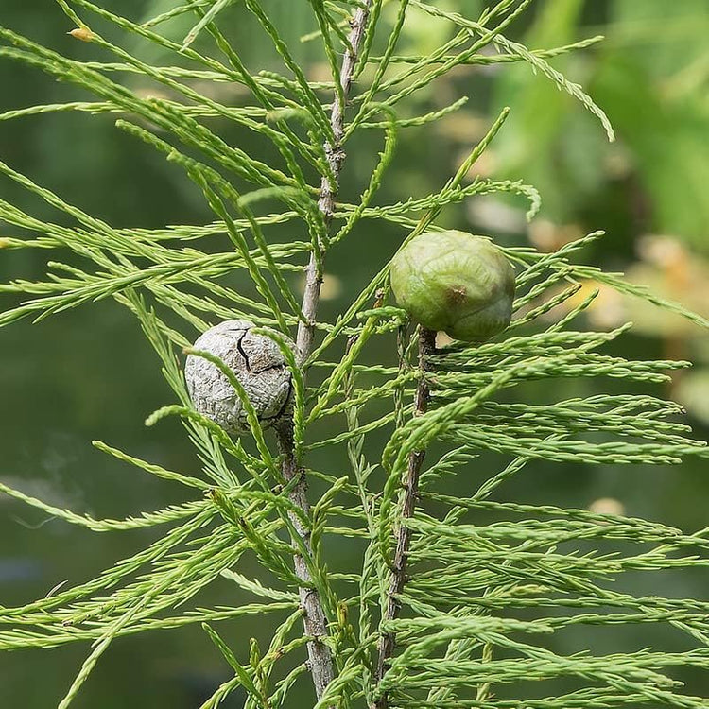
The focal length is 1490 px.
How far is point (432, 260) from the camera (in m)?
0.29
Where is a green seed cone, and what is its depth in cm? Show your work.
Pixel: (455, 285)
Endpoints: (395, 255), (511, 312)
Span in the image = √((511 − 395)² + (312 − 255)²) = 129 px
Physical span ≈ 2.5 cm
Distance = focal length × physical span / span in the image = 1490 × 2.5 / 129 = 28.9 cm
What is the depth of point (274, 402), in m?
0.31
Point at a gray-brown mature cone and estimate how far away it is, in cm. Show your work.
Pixel: (247, 369)
Endpoints: (204, 333), (274, 422)
Span in the image = √((274 − 204)² + (422 − 333)²) = 113 px
Physical span ≈ 2.4 cm
Distance = focal length × physical span / span in the image = 1490 × 2.4 / 113 = 31.6 cm
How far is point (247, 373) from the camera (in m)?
0.31
